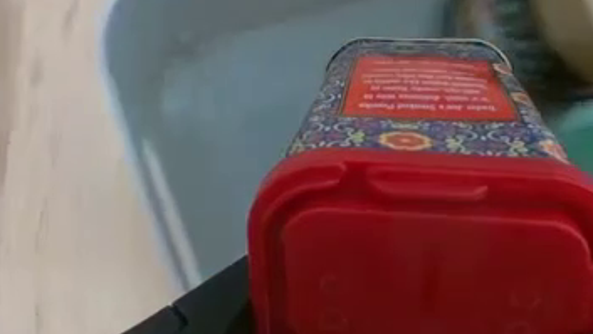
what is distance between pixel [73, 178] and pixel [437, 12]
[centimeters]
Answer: 16.8cm
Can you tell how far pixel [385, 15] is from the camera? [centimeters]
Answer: 23.8cm
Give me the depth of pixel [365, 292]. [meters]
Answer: 0.070m
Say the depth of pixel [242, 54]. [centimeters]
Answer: 22.9cm
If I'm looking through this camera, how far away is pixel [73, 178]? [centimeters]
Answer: 22.0cm
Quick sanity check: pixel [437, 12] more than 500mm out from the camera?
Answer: no
